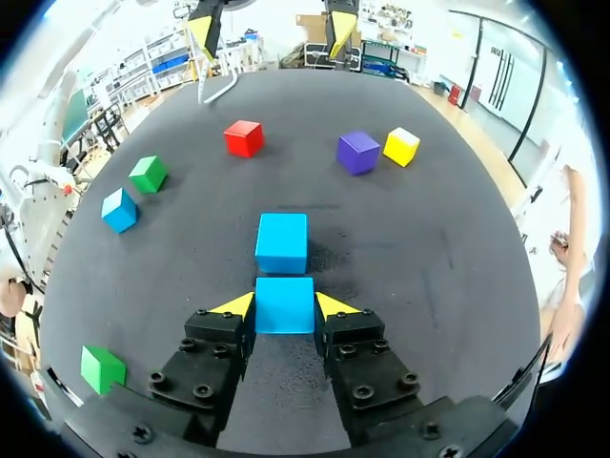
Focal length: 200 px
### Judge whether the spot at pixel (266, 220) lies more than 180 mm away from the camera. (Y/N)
N

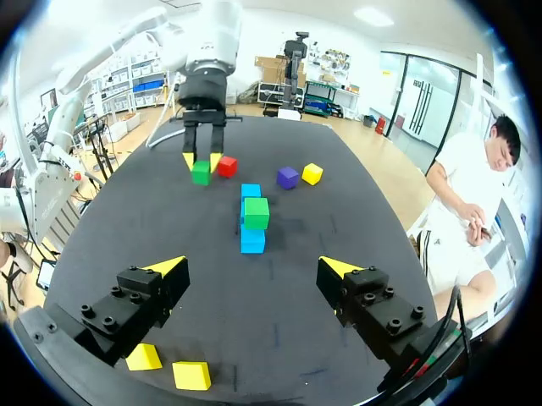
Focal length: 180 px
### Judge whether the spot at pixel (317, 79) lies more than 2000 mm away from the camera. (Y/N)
Y

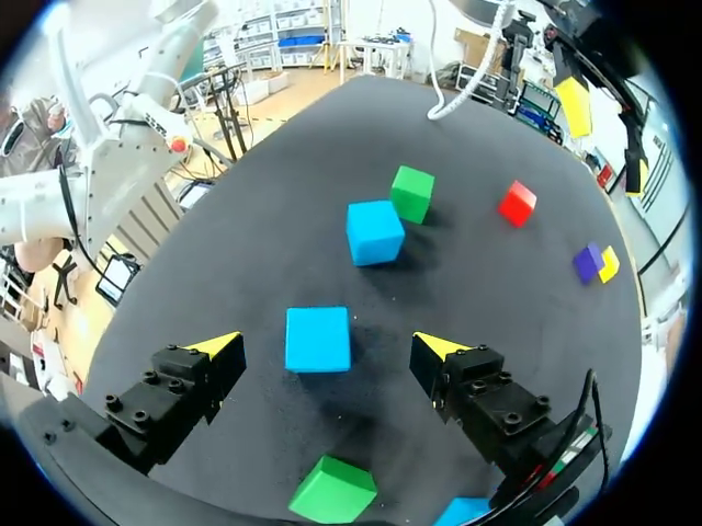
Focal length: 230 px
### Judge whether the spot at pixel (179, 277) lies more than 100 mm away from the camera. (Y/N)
Y

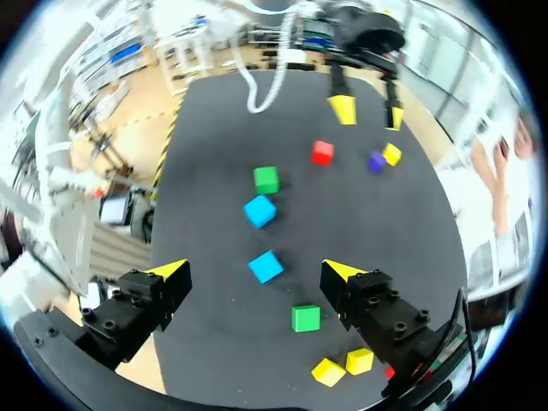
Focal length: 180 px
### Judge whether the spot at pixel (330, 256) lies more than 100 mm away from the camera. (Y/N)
Y

